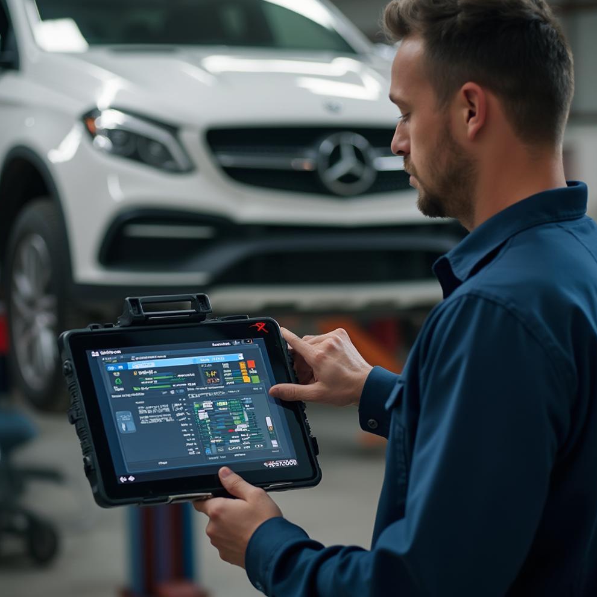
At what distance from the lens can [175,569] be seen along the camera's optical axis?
3.43 metres

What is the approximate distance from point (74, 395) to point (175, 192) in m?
2.06

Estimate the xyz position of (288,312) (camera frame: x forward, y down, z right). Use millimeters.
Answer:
(3320, 41, -30)

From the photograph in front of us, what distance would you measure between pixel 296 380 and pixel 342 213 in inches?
82.2

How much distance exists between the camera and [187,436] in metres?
1.20

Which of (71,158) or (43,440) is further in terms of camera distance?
(43,440)

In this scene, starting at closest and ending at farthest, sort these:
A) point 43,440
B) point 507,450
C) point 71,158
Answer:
1. point 507,450
2. point 71,158
3. point 43,440

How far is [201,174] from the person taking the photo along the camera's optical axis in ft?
10.7

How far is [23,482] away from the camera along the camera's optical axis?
13.9 ft

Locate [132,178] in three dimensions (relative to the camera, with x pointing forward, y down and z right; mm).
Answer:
(3162, -346, -481)

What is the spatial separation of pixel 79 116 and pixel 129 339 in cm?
208

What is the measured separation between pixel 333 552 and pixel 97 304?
2273 millimetres

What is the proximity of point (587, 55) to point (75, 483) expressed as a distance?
765 cm

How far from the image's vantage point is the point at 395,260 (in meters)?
3.46

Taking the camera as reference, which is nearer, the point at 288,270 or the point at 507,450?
the point at 507,450

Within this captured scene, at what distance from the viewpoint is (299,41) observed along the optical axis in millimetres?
4039

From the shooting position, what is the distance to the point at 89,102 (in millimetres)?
3191

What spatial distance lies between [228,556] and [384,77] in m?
2.84

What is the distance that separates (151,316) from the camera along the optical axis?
127cm

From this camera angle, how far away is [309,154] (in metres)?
3.40

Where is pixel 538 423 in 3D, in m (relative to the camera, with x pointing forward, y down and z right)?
(0.90, 0.10, 0.20)

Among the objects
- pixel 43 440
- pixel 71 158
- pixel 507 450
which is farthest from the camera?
pixel 43 440
